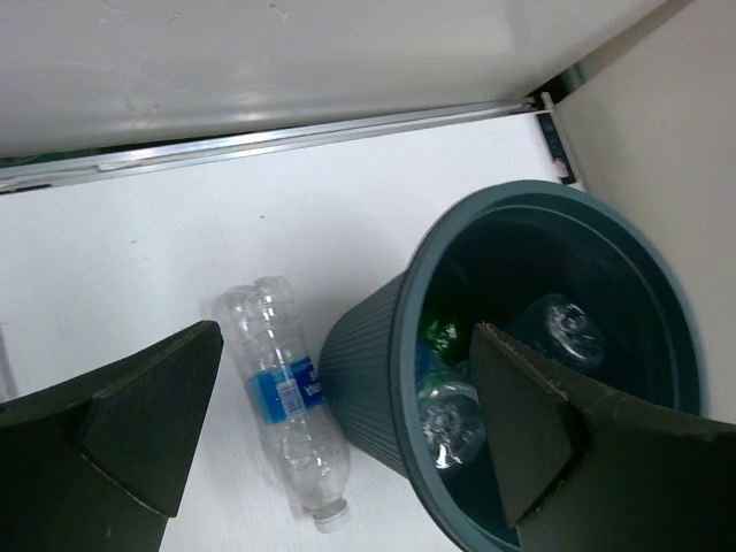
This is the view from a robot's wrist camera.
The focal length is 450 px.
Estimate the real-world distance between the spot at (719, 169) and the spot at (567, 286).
about 32.5cm
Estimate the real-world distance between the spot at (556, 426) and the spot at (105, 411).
about 8.5cm
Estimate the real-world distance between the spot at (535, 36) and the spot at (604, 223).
about 31.3cm
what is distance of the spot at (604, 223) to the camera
about 29.5cm
